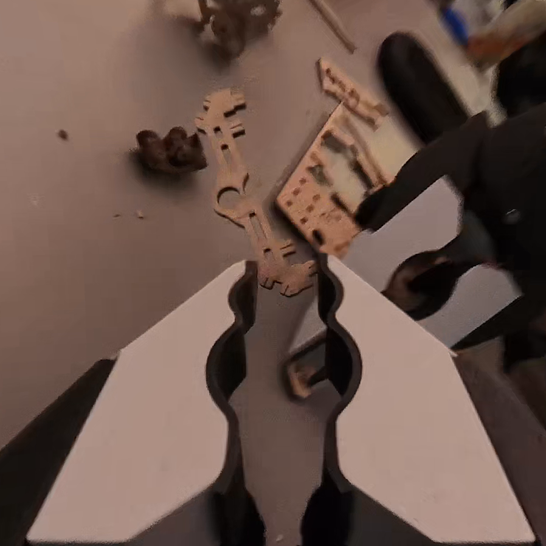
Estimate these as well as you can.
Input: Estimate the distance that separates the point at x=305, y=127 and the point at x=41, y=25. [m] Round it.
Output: Straight-line distance, the point at x=305, y=127 to the point at x=41, y=25: 0.16 meters.
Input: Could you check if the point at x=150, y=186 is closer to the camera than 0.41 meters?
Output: Yes.
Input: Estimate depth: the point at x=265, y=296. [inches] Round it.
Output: The estimated depth of the point at x=265, y=296 from the camera is 9 inches.
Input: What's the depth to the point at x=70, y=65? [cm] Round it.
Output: Seen from the camera, the point at x=70, y=65 lies at a depth of 21 centimeters.
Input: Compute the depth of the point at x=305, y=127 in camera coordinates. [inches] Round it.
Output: Relative to the camera, the point at x=305, y=127 sits at a depth of 12 inches.
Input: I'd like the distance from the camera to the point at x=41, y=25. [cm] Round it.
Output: Along the camera's viewing axis, the point at x=41, y=25 is 20 centimeters out.
